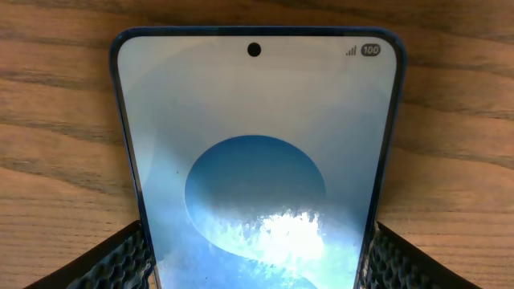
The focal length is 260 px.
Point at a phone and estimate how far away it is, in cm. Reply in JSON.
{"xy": [258, 104], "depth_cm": 6.9}
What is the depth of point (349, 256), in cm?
8.9
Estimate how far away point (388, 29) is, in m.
0.07
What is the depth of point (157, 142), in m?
0.07
